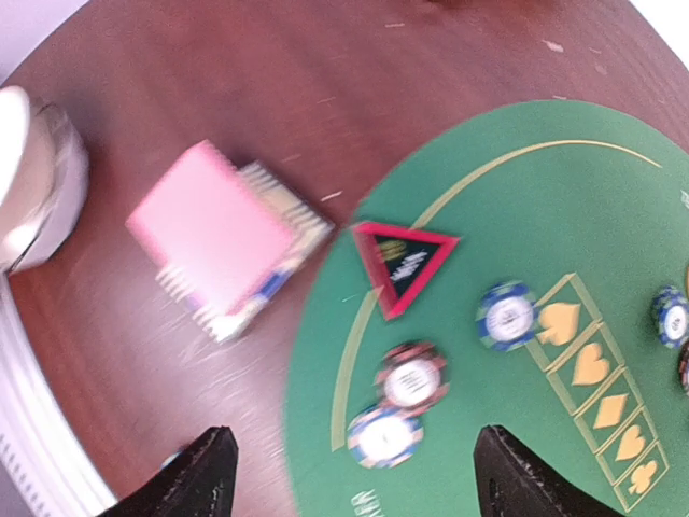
- estimated 3D distance, the spot at pixel 460,142 to the spot at pixel 293,459: 0.241 metres
- the spot at pixel 594,150 distance from viewpoint: 0.233 metres
- the spot at pixel 211,471 distance from viewpoint: 0.080 metres
- viewer distance to the spot at pixel 460,142: 0.235 metres
- the spot at pixel 594,150 → the spot at pixel 211,471 length: 0.307 metres
- depth to the spot at pixel 430,438: 0.214 metres
- depth to the spot at pixel 293,459: 0.214 metres
- the spot at pixel 430,438 distance from the spot at pixel 317,77: 0.263 metres
